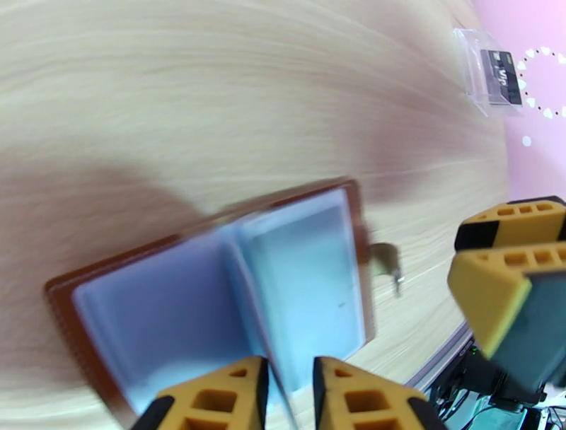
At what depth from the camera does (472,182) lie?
294mm

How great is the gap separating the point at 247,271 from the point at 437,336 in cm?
24.6

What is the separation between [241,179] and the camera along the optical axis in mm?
125

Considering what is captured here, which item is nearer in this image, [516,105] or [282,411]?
[282,411]

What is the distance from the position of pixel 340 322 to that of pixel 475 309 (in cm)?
7.8

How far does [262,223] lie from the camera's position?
0.394 feet

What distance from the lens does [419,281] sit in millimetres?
222

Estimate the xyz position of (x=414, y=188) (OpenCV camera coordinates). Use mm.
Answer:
(95, -24, 207)

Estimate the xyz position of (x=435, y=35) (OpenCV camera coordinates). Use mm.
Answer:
(162, -201, 242)

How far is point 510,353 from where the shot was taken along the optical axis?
76 mm

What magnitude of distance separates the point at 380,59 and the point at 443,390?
36.5cm

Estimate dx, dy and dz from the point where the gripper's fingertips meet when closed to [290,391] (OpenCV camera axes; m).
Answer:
(-0.001, 0.038, 0.043)

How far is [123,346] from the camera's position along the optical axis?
0.290 feet

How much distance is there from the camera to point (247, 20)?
0.119 meters

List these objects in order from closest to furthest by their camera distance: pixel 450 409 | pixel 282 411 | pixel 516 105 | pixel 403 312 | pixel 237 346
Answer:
pixel 237 346 < pixel 282 411 < pixel 403 312 < pixel 516 105 < pixel 450 409

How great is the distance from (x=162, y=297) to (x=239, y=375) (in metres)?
0.040

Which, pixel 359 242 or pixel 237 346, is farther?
pixel 359 242

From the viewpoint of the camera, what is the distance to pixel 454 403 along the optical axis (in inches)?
12.74

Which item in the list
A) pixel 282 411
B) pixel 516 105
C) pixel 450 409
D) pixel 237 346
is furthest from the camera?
pixel 450 409

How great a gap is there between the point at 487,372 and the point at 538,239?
307 millimetres

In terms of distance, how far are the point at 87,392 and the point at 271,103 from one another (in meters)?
0.154

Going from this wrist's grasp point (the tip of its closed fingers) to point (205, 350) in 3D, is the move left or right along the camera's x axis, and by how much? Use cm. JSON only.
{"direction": "left", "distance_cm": 3.5}

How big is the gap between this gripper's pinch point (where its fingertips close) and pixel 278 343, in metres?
0.038

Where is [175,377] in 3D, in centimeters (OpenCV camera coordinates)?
(-4.4, 6.2, 9.9)

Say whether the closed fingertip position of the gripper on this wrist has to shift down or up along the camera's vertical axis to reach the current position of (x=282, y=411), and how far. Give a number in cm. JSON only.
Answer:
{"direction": "down", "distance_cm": 6.3}

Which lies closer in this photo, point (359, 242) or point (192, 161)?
point (192, 161)

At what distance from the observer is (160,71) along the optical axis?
9.9 centimetres
